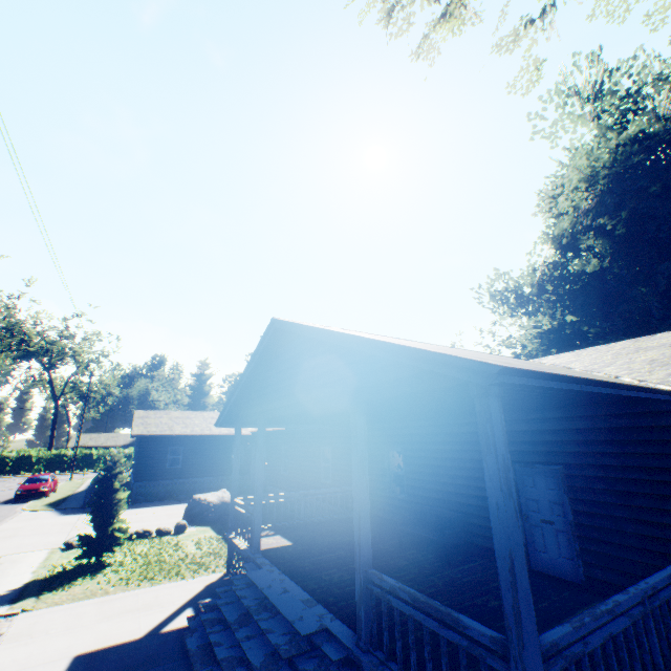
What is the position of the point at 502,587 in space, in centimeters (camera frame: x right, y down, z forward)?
(158, 238, 316)

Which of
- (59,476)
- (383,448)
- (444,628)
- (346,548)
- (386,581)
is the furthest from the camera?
(59,476)

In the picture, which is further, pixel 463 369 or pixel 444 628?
pixel 444 628

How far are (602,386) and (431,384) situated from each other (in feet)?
6.10

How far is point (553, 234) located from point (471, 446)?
1913cm

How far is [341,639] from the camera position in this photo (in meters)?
4.98

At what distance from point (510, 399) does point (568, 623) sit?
296 cm

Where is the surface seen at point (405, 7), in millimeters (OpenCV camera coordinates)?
(1947, -9148, 9367)

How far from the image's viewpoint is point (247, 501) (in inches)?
883

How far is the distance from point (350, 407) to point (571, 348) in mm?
28534

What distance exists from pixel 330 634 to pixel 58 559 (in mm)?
12258

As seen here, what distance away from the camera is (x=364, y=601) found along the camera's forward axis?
4840 millimetres

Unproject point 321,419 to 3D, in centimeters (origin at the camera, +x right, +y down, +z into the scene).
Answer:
(-45, 266, 1057)

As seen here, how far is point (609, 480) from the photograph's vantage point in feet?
21.6

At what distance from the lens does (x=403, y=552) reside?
29.4 feet

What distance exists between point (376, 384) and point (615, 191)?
20745 millimetres

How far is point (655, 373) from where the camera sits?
6.23m

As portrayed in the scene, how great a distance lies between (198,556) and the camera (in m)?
12.0

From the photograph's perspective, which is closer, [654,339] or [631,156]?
[654,339]

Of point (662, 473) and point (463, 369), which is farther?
point (662, 473)

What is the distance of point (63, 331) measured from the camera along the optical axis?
56781 millimetres

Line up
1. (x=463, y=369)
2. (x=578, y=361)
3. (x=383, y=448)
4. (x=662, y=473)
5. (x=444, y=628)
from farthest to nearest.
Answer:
(x=383, y=448) > (x=578, y=361) > (x=662, y=473) > (x=444, y=628) > (x=463, y=369)

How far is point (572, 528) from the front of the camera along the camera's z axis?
22.9 ft
